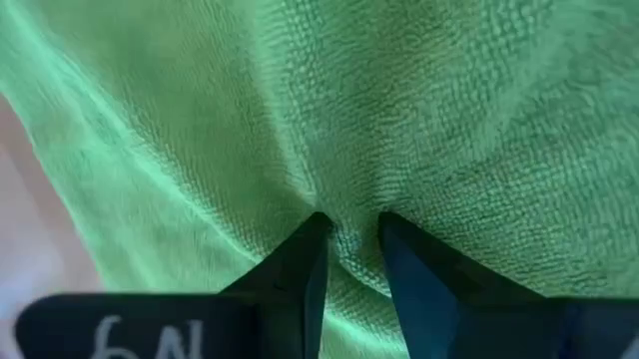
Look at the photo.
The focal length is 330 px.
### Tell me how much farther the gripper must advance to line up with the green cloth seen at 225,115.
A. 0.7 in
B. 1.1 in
A

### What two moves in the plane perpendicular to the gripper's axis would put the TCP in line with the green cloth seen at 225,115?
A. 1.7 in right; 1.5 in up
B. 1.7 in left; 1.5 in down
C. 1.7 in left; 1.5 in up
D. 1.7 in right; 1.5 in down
C

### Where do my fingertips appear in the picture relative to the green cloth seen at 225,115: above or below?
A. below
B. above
A

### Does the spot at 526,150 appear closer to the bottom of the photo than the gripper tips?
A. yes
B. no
B

